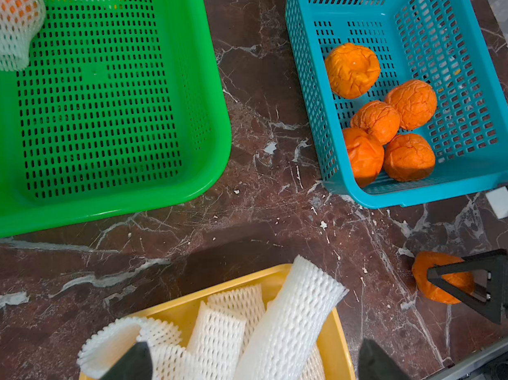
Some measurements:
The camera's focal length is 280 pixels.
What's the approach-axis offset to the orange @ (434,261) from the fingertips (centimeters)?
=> 22.7 cm
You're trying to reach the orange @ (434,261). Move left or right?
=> Right
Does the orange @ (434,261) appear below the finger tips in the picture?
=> No
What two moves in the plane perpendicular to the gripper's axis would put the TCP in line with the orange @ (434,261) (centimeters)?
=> 23.8 cm to the right and 14.5 cm down
